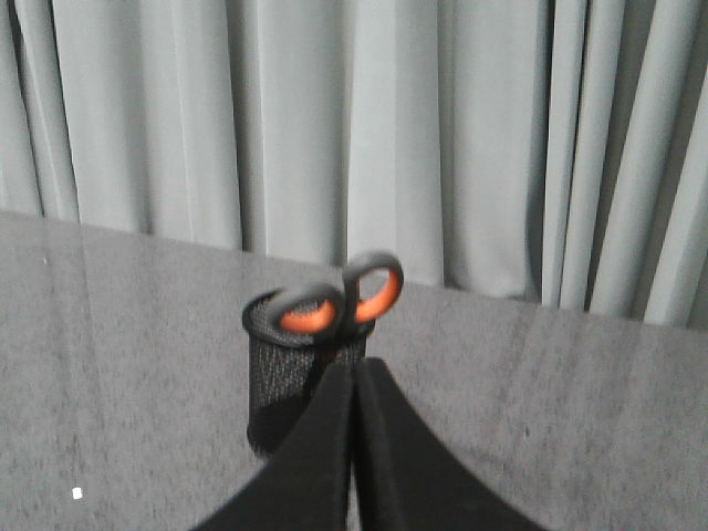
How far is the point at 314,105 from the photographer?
2.123 feet

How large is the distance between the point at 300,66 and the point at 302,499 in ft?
2.031

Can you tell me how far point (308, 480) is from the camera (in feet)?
0.233

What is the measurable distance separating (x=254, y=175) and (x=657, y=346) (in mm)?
507

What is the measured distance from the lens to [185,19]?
0.639 m

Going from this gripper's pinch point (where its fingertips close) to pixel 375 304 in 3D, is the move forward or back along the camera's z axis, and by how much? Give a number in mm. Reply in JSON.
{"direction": "forward", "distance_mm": 207}

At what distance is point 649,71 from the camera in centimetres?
53.9

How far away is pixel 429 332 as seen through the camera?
55.0 centimetres

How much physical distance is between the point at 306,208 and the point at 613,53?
0.378 m

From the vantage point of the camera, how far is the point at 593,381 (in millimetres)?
480

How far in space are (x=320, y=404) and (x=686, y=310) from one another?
2.071 ft

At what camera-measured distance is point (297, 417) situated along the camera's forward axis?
35.8 centimetres

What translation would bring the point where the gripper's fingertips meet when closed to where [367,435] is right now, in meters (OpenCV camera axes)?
(0.001, -0.003, -0.032)

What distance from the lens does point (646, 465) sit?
1.242 feet

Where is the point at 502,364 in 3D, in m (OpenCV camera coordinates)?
(0.133, 0.102, 0.500)

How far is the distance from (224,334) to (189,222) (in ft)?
0.921

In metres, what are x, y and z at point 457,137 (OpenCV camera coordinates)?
(0.116, -0.137, 0.637)

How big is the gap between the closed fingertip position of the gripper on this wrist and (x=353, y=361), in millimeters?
234

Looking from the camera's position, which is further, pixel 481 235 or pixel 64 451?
pixel 481 235

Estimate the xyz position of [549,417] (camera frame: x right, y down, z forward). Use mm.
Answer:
(149, 128, 426)

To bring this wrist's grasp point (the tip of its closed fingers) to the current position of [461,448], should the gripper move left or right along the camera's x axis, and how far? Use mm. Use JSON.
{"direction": "right", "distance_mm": 73}

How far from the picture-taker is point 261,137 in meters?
0.712

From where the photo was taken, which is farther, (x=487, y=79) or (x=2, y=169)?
(x=2, y=169)

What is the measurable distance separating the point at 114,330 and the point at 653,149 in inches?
22.38

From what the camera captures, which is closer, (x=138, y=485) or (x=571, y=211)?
(x=138, y=485)

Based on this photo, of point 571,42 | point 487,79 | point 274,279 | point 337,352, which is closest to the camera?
point 337,352

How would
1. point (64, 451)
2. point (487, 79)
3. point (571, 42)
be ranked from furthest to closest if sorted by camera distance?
point (487, 79) → point (571, 42) → point (64, 451)
